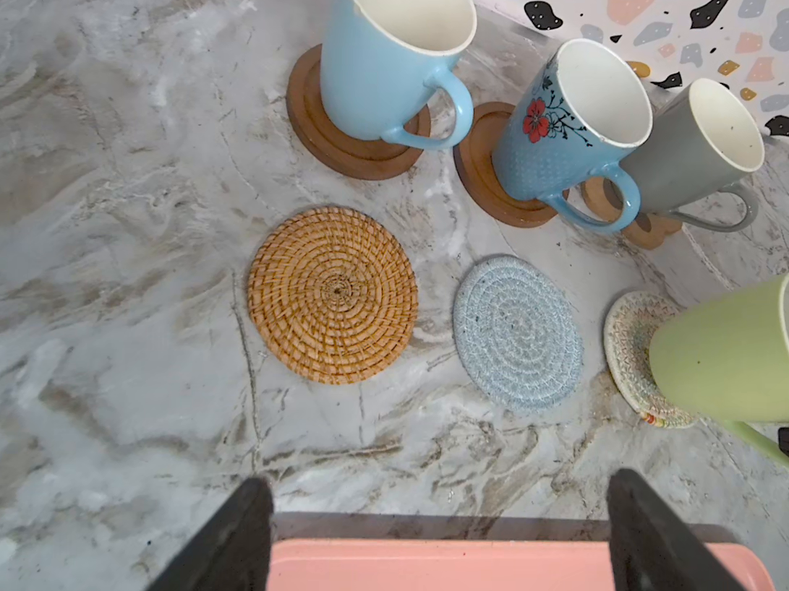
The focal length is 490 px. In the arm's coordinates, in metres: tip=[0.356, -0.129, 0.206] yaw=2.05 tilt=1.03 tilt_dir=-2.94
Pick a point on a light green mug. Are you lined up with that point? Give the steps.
Light green mug: at (761, 354)
Spot straight below the gripper: (269, 514)
Offset right in the image ≈ 0.248 m
Offset up in the image ≈ 0.076 m
Image right, in the arm's axes = (cos(yaw), sin(yaw)) = (cos(2.05), sin(2.05)) = (-0.461, 0.887)
Image up, in the arm's axes = (-sin(yaw), cos(yaw)) = (-0.887, -0.461)
Move = offset right × image right + offset up × image up = 0.248 × (-0.461, 0.887) + 0.076 × (-0.887, -0.461) = (-0.182, 0.185) m
Goal = tip + move = (0.356, -0.129) + (-0.182, 0.185) = (0.174, 0.056) m
Distance to move = √((-0.182)² + 0.185²) = 0.260 m
Lined up (within 0.02 m)? 0.260 ≥ 0.02, so no
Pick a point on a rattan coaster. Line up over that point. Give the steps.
Rattan coaster: at (333, 282)
Spot straight below the gripper: (269, 514)
Offset right in the image ≈ 0.018 m
Offset up in the image ≈ 0.120 m
Image right, in the arm's axes = (cos(yaw), sin(yaw)) = (cos(2.05), sin(2.05)) = (-0.461, 0.887)
Image up, in the arm's axes = (-sin(yaw), cos(yaw)) = (-0.887, -0.461)
Move = offset right × image right + offset up × image up = 0.018 × (-0.461, 0.887) + 0.120 × (-0.887, -0.461) = (-0.115, -0.039) m
Goal = tip + move = (0.356, -0.129) + (-0.115, -0.039) = (0.241, -0.168) m
Distance to move = √((-0.115)² + (-0.039)²) = 0.121 m
Lined up before the move (within 0.02 m)? 0.121 ≥ 0.02, so no
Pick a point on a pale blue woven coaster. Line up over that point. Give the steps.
Pale blue woven coaster: at (511, 315)
Spot straight below the gripper: (269, 514)
Offset right in the image ≈ 0.149 m
Offset up in the image ≈ 0.118 m
Image right, in the arm's axes = (cos(yaw), sin(yaw)) = (cos(2.05), sin(2.05)) = (-0.461, 0.887)
Image up, in the arm's axes = (-sin(yaw), cos(yaw)) = (-0.887, -0.461)
Move = offset right × image right + offset up × image up = 0.149 × (-0.461, 0.887) + 0.118 × (-0.887, -0.461) = (-0.173, 0.078) m
Goal = tip + move = (0.356, -0.129) + (-0.173, 0.078) = (0.183, -0.051) m
Distance to move = √((-0.173)² + 0.078²) = 0.190 m
Lined up before the move (within 0.02 m)? 0.190 ≥ 0.02, so no
